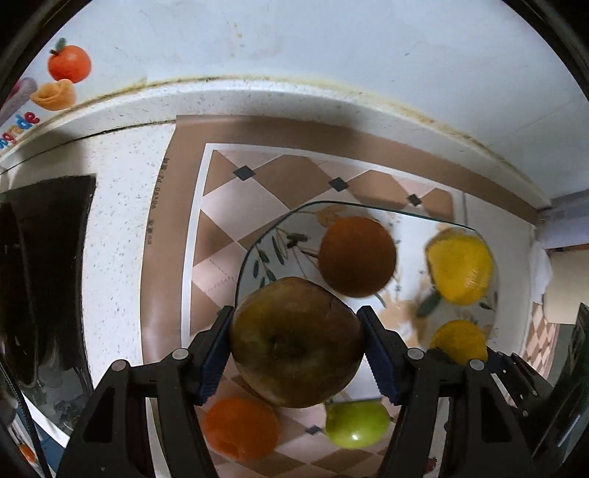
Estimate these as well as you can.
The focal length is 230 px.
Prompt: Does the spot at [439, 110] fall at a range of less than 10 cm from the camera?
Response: no

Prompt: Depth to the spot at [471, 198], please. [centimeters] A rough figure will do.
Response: Looks like 21 cm.

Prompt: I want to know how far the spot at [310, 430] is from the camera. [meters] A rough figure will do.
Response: The spot at [310, 430] sits about 0.17 m away.

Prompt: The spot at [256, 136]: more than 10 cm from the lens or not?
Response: yes

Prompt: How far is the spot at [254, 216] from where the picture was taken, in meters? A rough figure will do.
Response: It's 0.18 m away.

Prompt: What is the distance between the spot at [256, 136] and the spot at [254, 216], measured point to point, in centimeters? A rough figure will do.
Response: That's roughly 8 cm.

